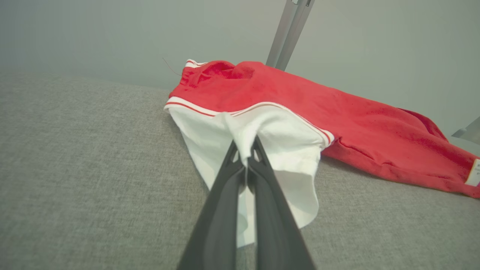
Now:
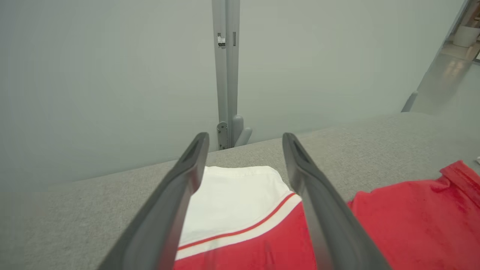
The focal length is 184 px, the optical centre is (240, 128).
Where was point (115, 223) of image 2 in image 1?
[150, 128]
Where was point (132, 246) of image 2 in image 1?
on the gripper
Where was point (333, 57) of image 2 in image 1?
[401, 61]
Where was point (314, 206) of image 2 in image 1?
on the gripper
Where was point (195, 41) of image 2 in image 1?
out of view
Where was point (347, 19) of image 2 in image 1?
[434, 23]
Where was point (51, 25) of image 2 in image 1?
out of view
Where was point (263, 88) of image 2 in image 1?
[315, 68]
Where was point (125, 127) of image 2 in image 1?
[165, 61]
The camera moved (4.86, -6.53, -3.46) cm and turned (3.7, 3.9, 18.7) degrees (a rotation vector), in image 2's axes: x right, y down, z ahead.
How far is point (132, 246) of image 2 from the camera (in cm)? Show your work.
Match in image 1: it moves with the camera, so can't triangulate
Depth: about 5.1 cm
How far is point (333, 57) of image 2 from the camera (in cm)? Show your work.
Match in image 1: (401, 61)
Lens distortion: too large to triangulate
Depth: about 61.4 cm
